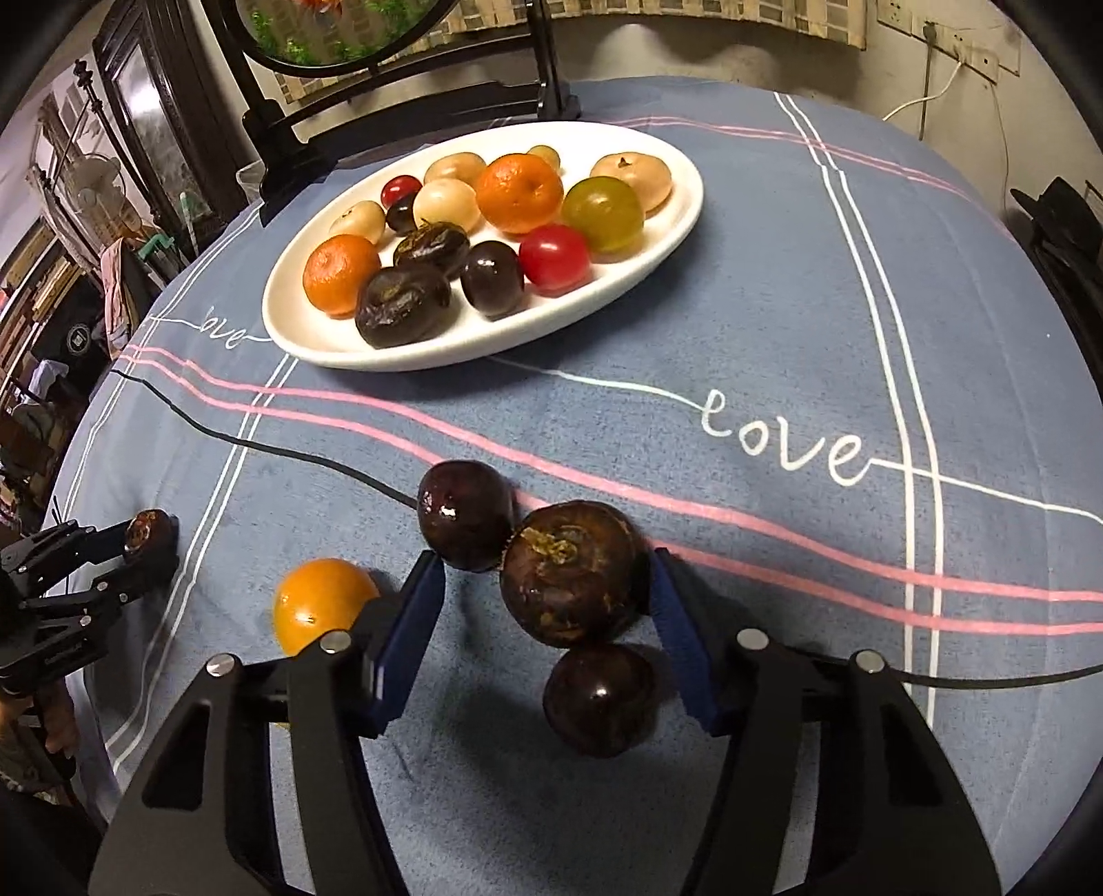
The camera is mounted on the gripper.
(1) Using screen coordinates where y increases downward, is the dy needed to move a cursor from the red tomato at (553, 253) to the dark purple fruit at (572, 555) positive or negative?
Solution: positive
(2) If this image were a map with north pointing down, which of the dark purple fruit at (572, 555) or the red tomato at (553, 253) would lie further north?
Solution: the dark purple fruit
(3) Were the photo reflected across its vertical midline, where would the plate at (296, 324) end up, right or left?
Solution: right
